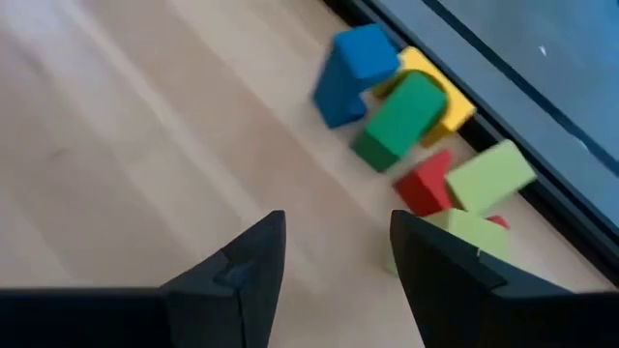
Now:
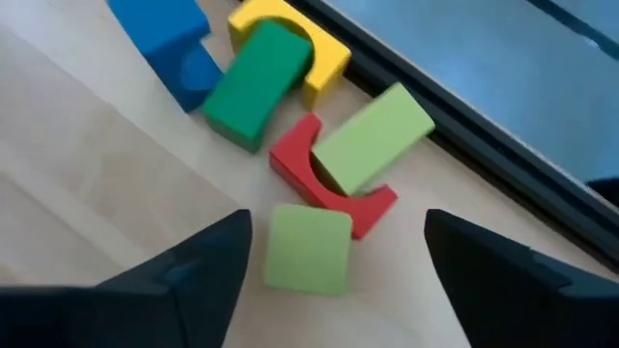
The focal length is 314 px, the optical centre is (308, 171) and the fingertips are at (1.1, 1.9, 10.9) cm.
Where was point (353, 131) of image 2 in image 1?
[476, 169]
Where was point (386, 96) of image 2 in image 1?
[500, 146]
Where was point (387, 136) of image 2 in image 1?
[501, 178]
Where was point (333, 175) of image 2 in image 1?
[460, 199]
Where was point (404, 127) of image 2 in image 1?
[513, 173]
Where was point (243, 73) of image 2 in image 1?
[396, 108]
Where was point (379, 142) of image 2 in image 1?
[495, 181]
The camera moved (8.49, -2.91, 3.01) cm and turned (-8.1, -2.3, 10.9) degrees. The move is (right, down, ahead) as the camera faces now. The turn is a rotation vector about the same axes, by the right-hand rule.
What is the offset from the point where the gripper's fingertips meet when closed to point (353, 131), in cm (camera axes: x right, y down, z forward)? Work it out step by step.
Match in image 1: (476, 169)
Lens distortion: small
Without the rotation = (476, 169) rotated by (8.1, 2.3, -10.9) degrees = (488, 89)
Parallax in x = 488 − 353 = 135 px
Pixels from centre = 488 − 308 = 180 px
Depth = (focal length × move right − pixels from centre × move ahead) ÷ parallax = (314 × 8.49 − 180 × 3.01) ÷ 135 = (2665.86 − 541.8) ÷ 135 = 2124.06 ÷ 135 = 15.7 cm
Right of the camera = (x − centre x) × depth ÷ focal length = (353 − 308) × 15.7 ÷ 314 = 2.2 cm
Down from the camera = (y − centre y) × depth ÷ focal length = (131 − 171) × 15.7 ÷ 314 = -2.0 cm
Offset = (right, down, depth) − fingertips = (2.2, -2.0, 15.7) − (1.1, 1.9, 10.9) = (1.1, -3.9, 4.8) cm
If I closed now, would that point be between the fingertips? no
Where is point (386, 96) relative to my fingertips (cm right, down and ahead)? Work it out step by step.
Match in image 1: (500, 146)
Lens distortion: small
Without the rotation = (500, 146) rotated by (8.1, 2.3, -10.9) degrees = (511, 60)
Parallax in x = 511 − 386 = 125 px
Pixels from centre = 511 − 308 = 203 px
Depth = (focal length × move right − pixels from centre × move ahead) ÷ parallax = (314 × 8.49 − 203 × 3.01) ÷ 125 = (2665.86 − 611.03) ÷ 125 = 2054.83 ÷ 125 = 16.4 cm
Right of the camera = (x − centre x) × depth ÷ focal length = (386 − 308) × 16.4 ÷ 314 = 4.1 cm
Down from the camera = (y − centre y) × depth ÷ focal length = (96 − 171) × 16.4 ÷ 314 = -3.9 cm
Offset = (right, down, depth) − fingertips = (4.1, -3.9, 16.4) − (1.1, 1.9, 10.9) = (3.0, -5.8, 5.5) cm
If I closed now, would that point be between the fingertips? no
